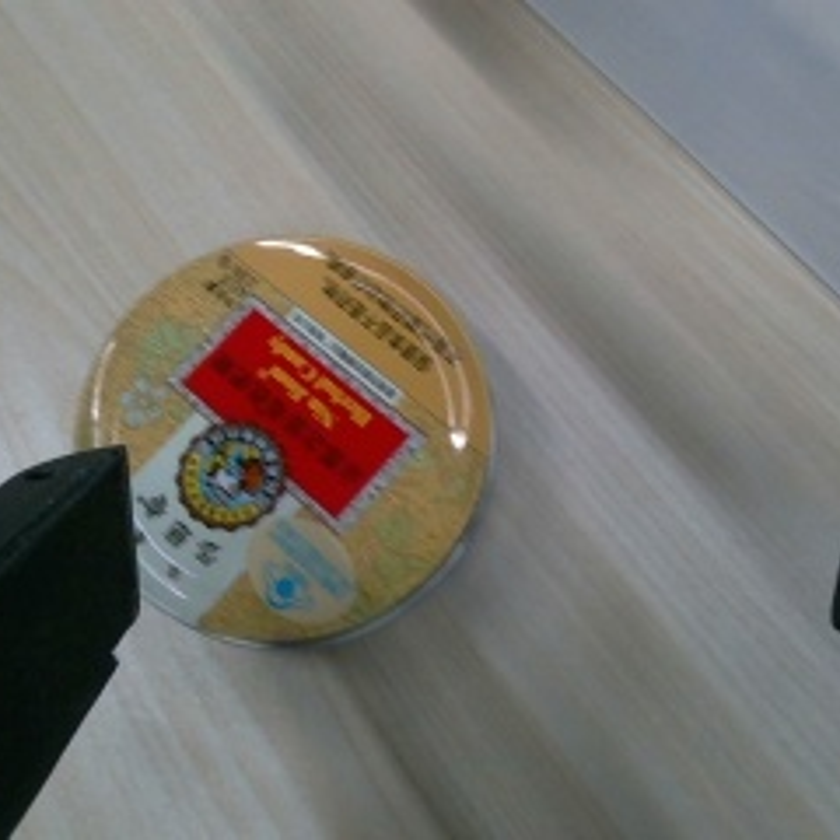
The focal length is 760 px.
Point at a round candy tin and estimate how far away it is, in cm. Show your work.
Location: (288, 386)
Opposite edges: (223, 249), (369, 624)
Size in pixels = sqrt((369 - 223)**2 + (624 - 249)**2) = 402 px
True size ~ 6.9 cm
Depth = focal length * true size / size in pixels = 760 * 6.9 / 402 = 13.0 cm
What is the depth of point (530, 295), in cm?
15.4
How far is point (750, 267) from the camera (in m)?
0.153
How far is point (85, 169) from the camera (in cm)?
16.9
